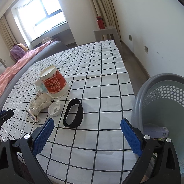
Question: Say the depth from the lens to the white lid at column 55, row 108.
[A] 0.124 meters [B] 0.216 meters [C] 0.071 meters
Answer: B

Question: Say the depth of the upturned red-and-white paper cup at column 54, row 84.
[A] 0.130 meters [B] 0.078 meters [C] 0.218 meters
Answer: C

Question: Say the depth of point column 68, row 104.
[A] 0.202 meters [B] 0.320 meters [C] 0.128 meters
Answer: A

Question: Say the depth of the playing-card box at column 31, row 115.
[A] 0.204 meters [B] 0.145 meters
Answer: A

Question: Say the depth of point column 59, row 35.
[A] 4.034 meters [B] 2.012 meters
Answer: B

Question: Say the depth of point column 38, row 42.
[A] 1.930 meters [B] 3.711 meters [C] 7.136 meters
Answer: A

